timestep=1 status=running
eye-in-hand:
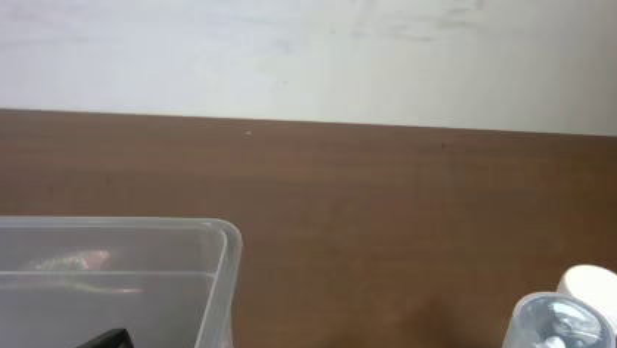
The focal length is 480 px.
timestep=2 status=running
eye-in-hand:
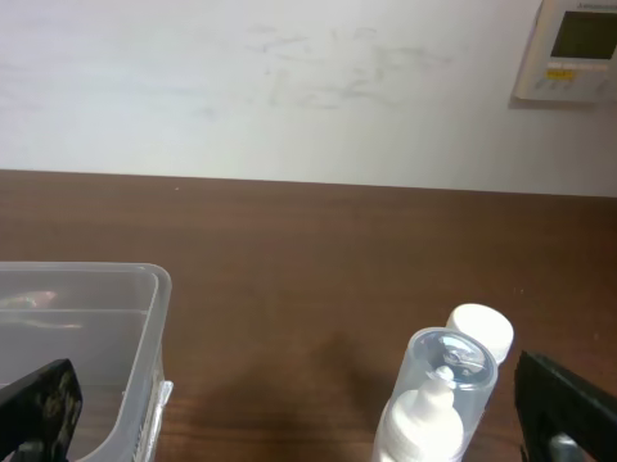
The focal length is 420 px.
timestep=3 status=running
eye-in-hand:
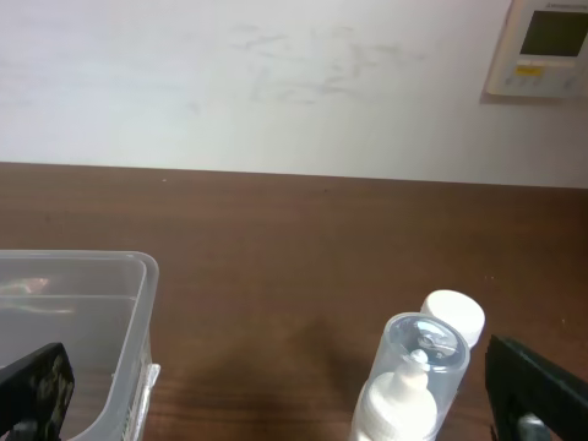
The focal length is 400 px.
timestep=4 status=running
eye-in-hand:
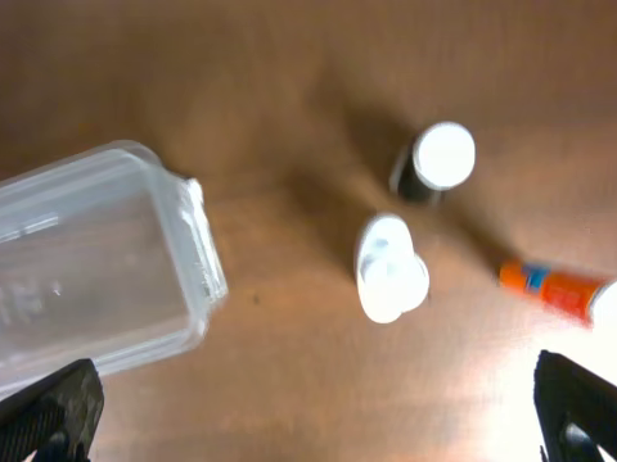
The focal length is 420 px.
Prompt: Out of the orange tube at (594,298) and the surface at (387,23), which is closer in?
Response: I'd say the orange tube at (594,298).

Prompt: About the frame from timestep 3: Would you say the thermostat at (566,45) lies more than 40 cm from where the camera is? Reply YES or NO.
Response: YES

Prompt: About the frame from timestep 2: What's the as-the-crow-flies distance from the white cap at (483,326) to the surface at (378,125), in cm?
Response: Roughly 43.6 cm.

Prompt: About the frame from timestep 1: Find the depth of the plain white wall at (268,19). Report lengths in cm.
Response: 58.0 cm.

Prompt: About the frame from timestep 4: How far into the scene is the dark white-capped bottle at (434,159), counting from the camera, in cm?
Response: 22.5 cm.

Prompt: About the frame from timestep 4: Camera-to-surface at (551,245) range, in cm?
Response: I'd say 32.6 cm.

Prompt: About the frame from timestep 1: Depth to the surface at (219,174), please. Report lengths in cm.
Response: 50.8 cm or so.

